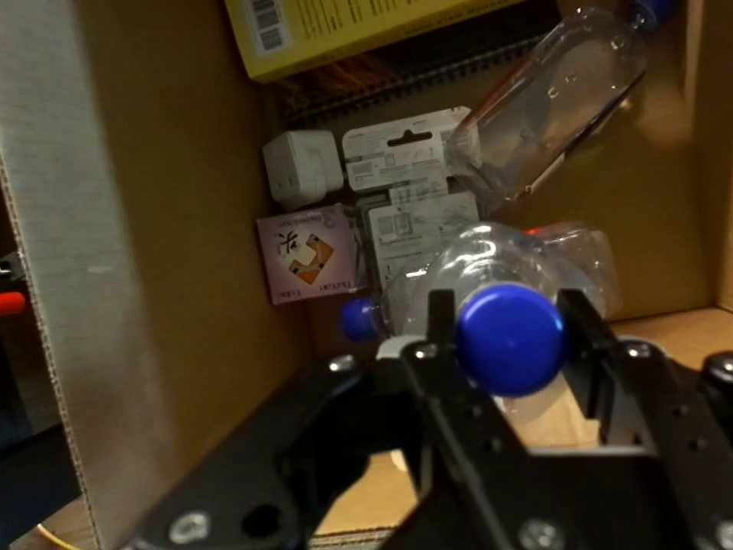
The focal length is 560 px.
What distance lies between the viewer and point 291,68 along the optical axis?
0.411 m

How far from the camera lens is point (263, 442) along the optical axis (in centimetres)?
9.7

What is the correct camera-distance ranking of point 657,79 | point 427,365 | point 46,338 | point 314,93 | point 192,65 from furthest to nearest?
point 314,93, point 657,79, point 192,65, point 46,338, point 427,365

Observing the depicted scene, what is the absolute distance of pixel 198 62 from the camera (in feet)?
1.200

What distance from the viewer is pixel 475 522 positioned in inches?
2.98

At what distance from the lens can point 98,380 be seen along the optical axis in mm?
232

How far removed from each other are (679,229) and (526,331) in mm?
308

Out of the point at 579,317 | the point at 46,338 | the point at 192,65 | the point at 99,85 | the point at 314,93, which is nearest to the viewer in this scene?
the point at 579,317

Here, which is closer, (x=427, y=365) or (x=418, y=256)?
(x=427, y=365)

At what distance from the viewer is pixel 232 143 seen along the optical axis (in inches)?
15.36

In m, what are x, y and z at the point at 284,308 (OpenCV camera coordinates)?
(-0.061, 0.025, 0.423)

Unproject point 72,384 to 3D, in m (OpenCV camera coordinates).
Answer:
(-0.110, 0.041, 0.219)

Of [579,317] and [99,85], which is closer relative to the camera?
[579,317]

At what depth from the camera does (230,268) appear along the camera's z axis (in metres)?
0.359

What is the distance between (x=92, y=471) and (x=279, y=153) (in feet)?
0.814

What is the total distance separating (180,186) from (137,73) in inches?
2.37

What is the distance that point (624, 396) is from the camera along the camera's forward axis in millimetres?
106

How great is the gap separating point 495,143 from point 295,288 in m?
0.174

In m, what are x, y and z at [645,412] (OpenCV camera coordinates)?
(0.048, 0.024, 0.094)

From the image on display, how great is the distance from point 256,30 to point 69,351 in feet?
0.898

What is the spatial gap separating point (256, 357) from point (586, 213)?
0.254m

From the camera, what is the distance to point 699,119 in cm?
36.0
